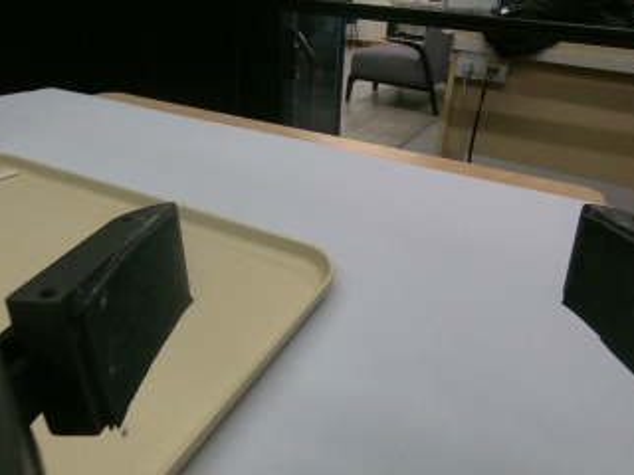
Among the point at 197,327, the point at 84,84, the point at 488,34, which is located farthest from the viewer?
the point at 488,34

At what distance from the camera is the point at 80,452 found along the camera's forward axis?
18.4 centimetres

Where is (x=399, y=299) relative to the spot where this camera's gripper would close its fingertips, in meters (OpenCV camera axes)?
(0.034, 0.033, 0.159)

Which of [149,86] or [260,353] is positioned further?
[149,86]

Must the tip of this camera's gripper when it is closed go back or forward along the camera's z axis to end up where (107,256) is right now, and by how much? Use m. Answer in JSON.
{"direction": "back", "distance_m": 0.036}

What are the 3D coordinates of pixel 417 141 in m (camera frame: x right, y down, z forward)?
(0.622, -0.595, 2.626)

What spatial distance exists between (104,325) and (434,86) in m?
3.269

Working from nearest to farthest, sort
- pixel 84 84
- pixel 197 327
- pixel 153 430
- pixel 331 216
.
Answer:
pixel 153 430
pixel 197 327
pixel 331 216
pixel 84 84

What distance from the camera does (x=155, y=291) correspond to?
0.086 metres

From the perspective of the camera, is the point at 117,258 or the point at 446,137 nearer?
the point at 117,258

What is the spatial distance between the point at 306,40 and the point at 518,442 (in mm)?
1738

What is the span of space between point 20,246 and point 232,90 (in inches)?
56.93

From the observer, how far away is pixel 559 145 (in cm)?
132.9

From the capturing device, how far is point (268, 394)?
0.209m

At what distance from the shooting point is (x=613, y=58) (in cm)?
116.4

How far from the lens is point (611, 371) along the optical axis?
0.217 m

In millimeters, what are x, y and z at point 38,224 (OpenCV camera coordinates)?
(-207, -10, 339)

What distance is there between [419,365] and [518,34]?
1.241m

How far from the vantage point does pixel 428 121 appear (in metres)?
3.010

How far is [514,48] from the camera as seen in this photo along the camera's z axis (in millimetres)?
1292

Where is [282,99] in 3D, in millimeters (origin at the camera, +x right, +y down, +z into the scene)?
(-123, -501, 1581)

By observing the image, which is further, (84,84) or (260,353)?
(84,84)

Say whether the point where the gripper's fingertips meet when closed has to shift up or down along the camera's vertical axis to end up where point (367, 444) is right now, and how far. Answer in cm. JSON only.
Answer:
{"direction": "down", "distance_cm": 8.4}

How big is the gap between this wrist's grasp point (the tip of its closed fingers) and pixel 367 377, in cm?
12.5

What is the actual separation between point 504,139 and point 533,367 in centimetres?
137.1

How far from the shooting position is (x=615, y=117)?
1.219m

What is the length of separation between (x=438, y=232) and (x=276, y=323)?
0.163 m
